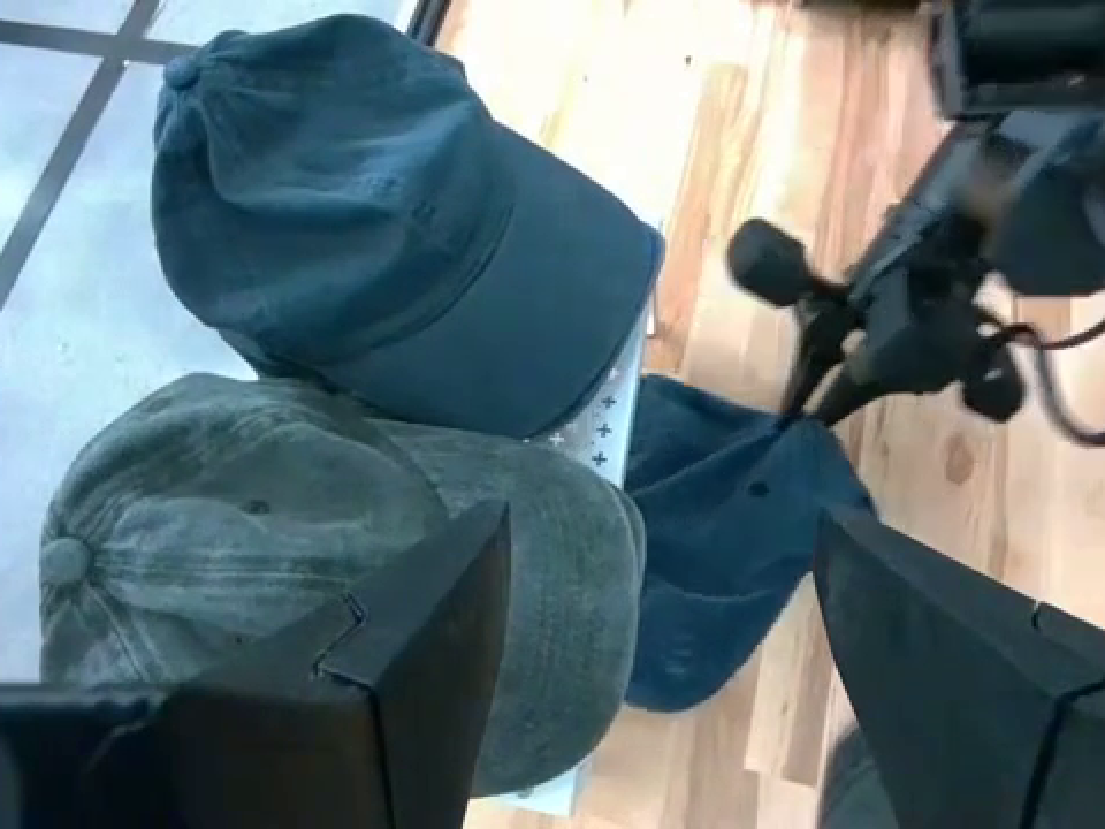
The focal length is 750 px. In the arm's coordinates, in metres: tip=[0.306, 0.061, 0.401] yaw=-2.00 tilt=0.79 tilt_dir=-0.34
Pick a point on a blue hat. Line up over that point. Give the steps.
Blue hat: at (737, 480)
Where the gripper would land: (672, 713)
Gap right in the picture ≈ 0.047 m
Gap up in the picture ≈ 0.135 m
Picture right, in the arm's axes = (cos(yaw), sin(yaw)) = (cos(-2.00), sin(-2.00)) = (-0.416, -0.909)
Picture up, in the arm's axes = (-sin(yaw), cos(yaw)) = (0.909, -0.416)
Move = gap right · picture right + gap up · picture up = 0.047 · (-0.416, -0.909) + 0.135 · (0.909, -0.416) = (0.103, -0.099) m
Goal = tip + move = (0.306, 0.061) + (0.103, -0.099) = (0.409, -0.038) m
Length of the move = √(0.103² + (-0.099)²) = 0.143 m
Already lined up (within 0.02 m)? 0.143 ≥ 0.02, so no
